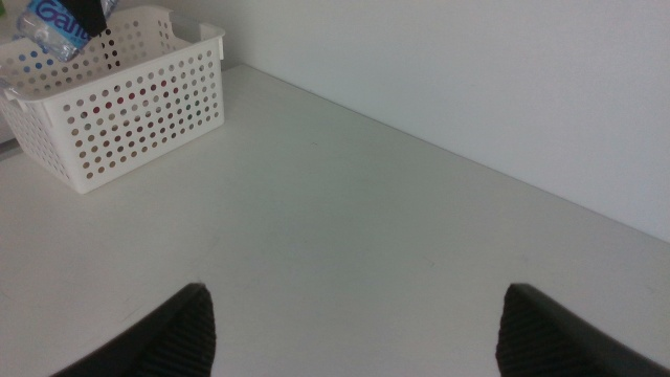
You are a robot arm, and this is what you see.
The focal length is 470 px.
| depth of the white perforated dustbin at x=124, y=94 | 57 cm. |
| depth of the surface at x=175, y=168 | 66 cm. |
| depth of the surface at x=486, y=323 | 47 cm. |
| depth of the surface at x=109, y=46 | 73 cm. |
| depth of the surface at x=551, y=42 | 54 cm. |
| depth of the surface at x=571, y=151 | 60 cm. |
